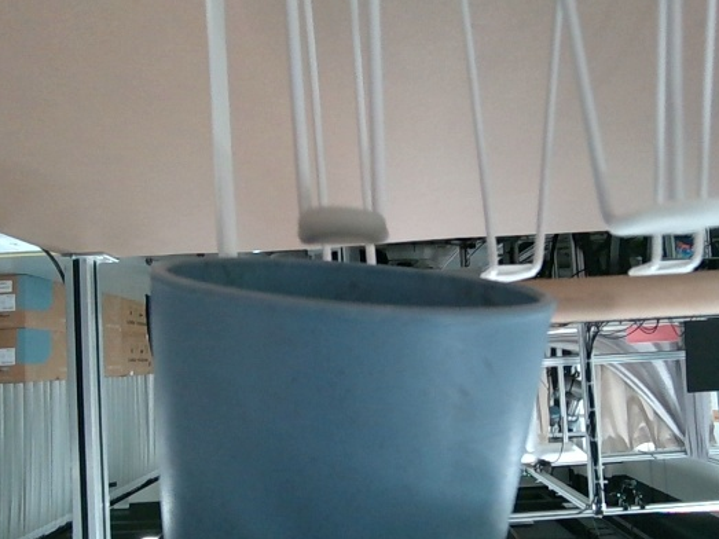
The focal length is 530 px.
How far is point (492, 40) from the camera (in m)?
0.319
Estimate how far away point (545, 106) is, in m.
0.408
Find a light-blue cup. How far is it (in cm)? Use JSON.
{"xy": [344, 404], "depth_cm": 8.0}
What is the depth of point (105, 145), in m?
0.431
